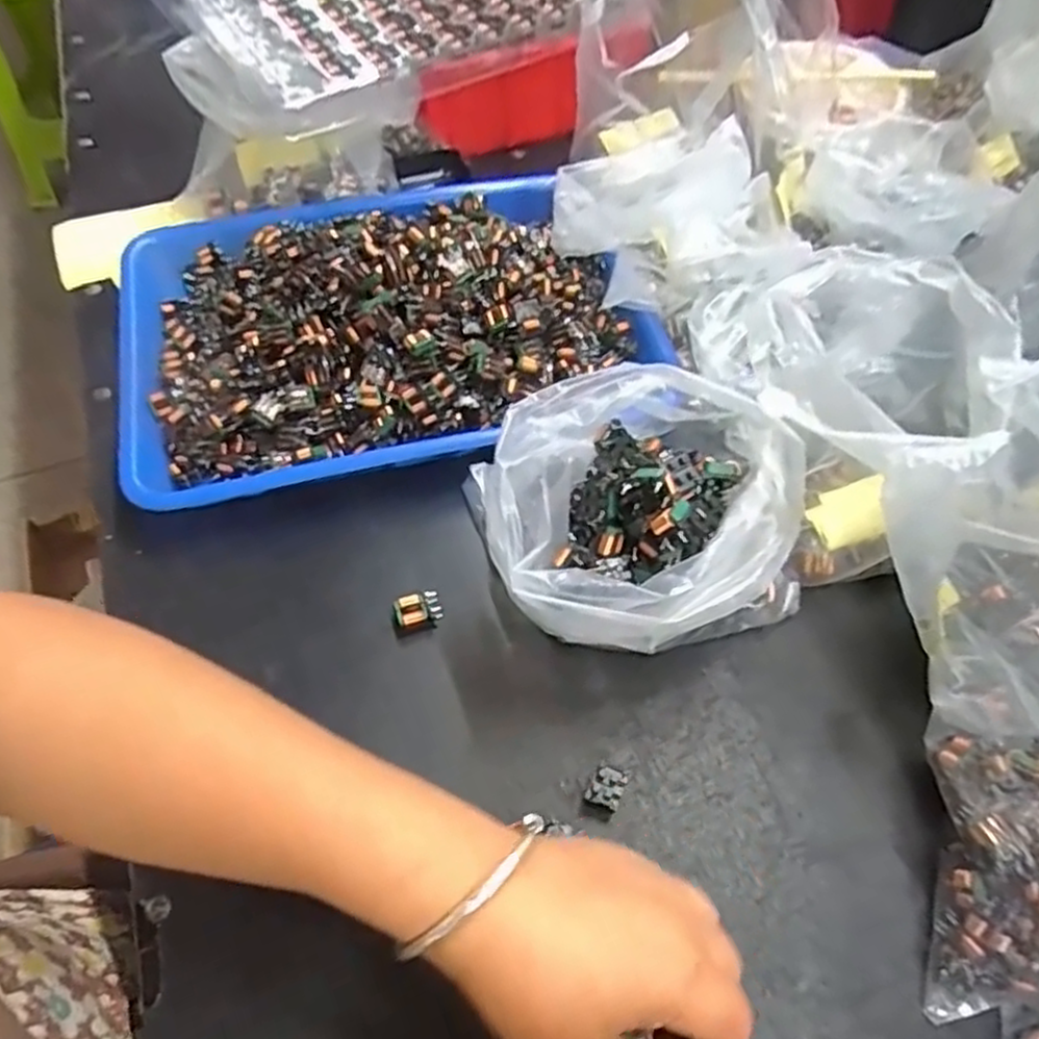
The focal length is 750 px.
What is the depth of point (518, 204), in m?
0.447
